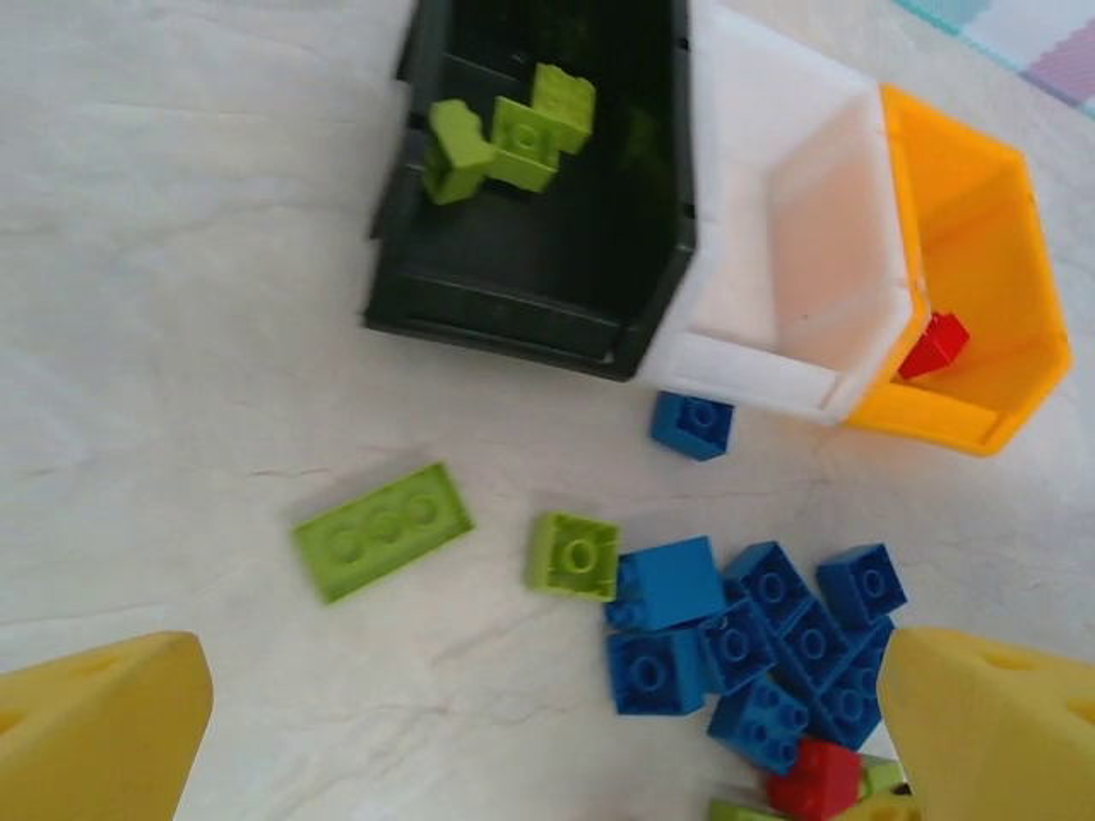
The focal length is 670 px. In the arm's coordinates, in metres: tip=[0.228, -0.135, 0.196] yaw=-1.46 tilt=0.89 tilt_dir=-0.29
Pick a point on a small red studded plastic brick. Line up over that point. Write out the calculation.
Small red studded plastic brick: pixel (818, 787)
Where the gripper would land: (330, 658)
Gap right in the picture: about 0.199 m
Gap up in the picture: about -0.054 m
Picture right, in the arm's axes = (cos(yaw), sin(yaw)) = (cos(-1.46), sin(-1.46)) = (0.111, -0.994)
Picture up, in the arm's axes = (-sin(yaw), cos(yaw)) = (0.994, 0.111)
Move = gap right * picture right + gap up * picture up = 0.199 * (0.111, -0.994) + (-0.054) * (0.994, 0.111) = (-0.032, -0.204) m
Target = tip + move = (0.228, -0.135) + (-0.032, -0.204) = (0.196, -0.339) m
Length of the move = sqrt((-0.032)^2 + (-0.204)^2) = 0.206 m
Lined up before the move (within 0.02 m)? 0.206 >= 0.02, so no
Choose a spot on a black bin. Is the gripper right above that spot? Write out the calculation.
Black bin: pixel (565, 274)
Where the gripper would land: (330, 658)
Gap right in the picture: about 0.094 m
Gap up in the picture: about 0.178 m
Picture right, in the arm's axes = (cos(yaw), sin(yaw)) = (cos(-1.46), sin(-1.46)) = (0.111, -0.994)
Picture up, in the arm's axes = (-sin(yaw), cos(yaw)) = (0.994, 0.111)
Move = gap right * picture right + gap up * picture up = 0.094 * (0.111, -0.994) + 0.178 * (0.994, 0.111) = (0.187, -0.074) m
Target = tip + move = (0.228, -0.135) + (0.187, -0.074) = (0.415, -0.209) m
Length of the move = sqrt(0.187^2 + (-0.074)^2) = 0.201 m
Lined up (within 0.02 m)? 0.201 >= 0.02, so no
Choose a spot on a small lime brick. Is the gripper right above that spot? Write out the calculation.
Small lime brick: pixel (575, 551)
Where the gripper would land: (330, 658)
Gap right in the picture: about 0.092 m
Gap up in the picture: about 0.041 m
Picture right, in the arm's axes = (cos(yaw), sin(yaw)) = (cos(-1.46), sin(-1.46)) = (0.111, -0.994)
Picture up, in the arm's axes = (-sin(yaw), cos(yaw)) = (0.994, 0.111)
Move = gap right * picture right + gap up * picture up = 0.092 * (0.111, -0.994) + 0.041 * (0.994, 0.111) = (0.051, -0.087) m
Target = tip + move = (0.228, -0.135) + (0.051, -0.087) = (0.279, -0.222) m
Length of the move = sqrt(0.051^2 + (-0.087)^2) = 0.101 m
Lined up (within 0.02 m)? 0.101 >= 0.02, so no
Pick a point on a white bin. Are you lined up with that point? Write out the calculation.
White bin: pixel (789, 312)
Where the gripper would land: (330, 658)
Gap right in the picture: about 0.237 m
Gap up in the picture: about 0.186 m
Picture right, in the arm's axes = (cos(yaw), sin(yaw)) = (cos(-1.46), sin(-1.46)) = (0.111, -0.994)
Picture up, in the arm's axes = (-sin(yaw), cos(yaw)) = (0.994, 0.111)
Move = gap right * picture right + gap up * picture up = 0.237 * (0.111, -0.994) + 0.186 * (0.994, 0.111) = (0.211, -0.215) m
Target = tip + move = (0.228, -0.135) + (0.211, -0.215) = (0.439, -0.350) m
Length of the move = sqrt(0.211^2 + (-0.215)^2) = 0.301 m
Lined up (within 0.02 m)? 0.301 >= 0.02, so no
